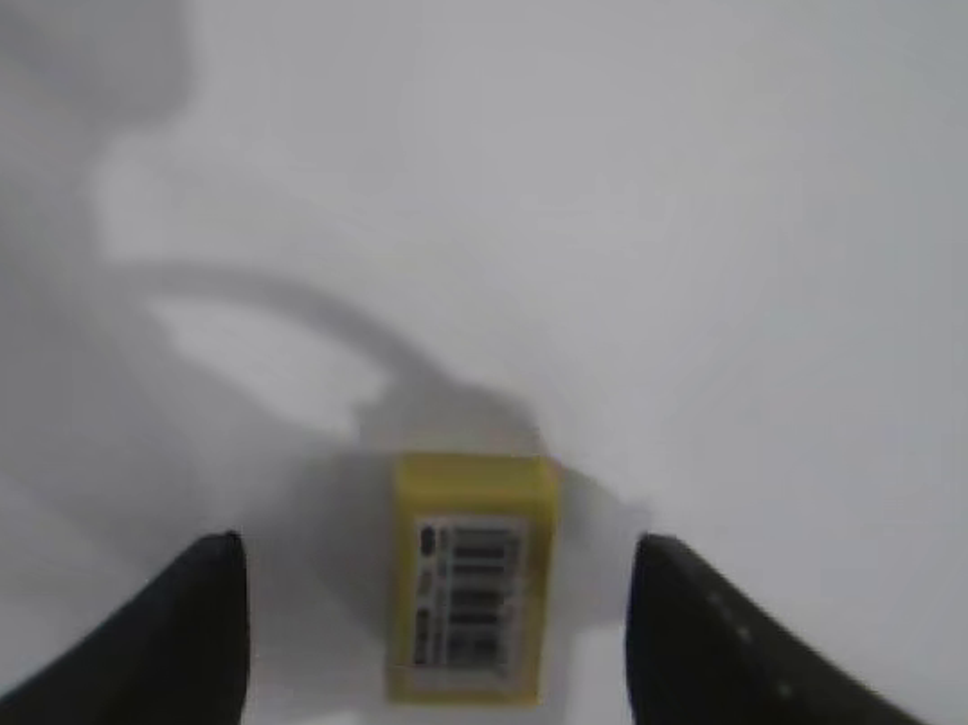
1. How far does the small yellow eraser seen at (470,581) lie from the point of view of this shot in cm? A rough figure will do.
12
